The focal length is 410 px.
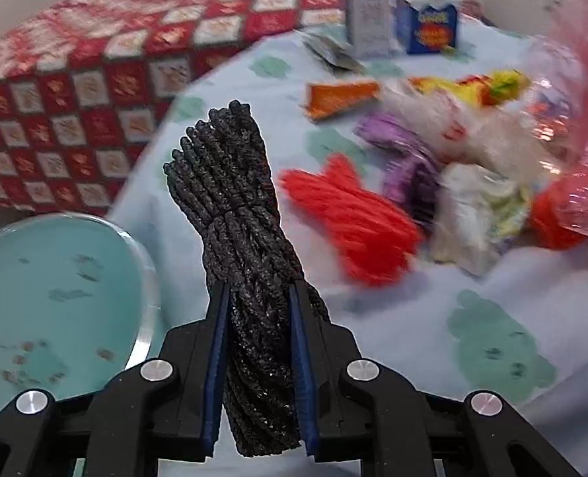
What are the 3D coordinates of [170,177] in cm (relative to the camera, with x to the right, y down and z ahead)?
(-4.8, -2.3, 15.2)

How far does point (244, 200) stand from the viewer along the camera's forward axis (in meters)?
0.14

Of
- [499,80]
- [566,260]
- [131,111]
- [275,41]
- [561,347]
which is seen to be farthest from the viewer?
[131,111]

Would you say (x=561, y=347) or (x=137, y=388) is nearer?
(x=137, y=388)

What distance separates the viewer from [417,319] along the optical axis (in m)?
0.19

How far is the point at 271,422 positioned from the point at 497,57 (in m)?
0.52

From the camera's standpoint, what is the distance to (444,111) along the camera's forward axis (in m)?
0.25

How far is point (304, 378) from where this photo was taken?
82mm

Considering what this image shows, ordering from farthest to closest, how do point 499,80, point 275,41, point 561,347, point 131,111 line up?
point 131,111 > point 275,41 > point 499,80 > point 561,347

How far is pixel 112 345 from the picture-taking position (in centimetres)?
39.9

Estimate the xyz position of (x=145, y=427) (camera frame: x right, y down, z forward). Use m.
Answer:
(-0.026, 0.034, 0.064)

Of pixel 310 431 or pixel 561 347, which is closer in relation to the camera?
pixel 310 431

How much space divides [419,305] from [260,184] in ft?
0.35

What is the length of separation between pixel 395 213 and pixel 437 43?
1.254 ft

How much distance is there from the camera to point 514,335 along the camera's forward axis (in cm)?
18.1

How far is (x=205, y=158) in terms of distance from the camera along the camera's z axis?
0.477 feet

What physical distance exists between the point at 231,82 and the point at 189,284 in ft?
0.88

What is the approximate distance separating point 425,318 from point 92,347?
35.7cm

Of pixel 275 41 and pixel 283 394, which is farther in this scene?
pixel 275 41

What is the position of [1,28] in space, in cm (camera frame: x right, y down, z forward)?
(-192.0, -134.8, 190.7)

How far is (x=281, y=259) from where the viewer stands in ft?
0.40

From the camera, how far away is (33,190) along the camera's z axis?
970 mm

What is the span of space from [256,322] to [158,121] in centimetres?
76.3
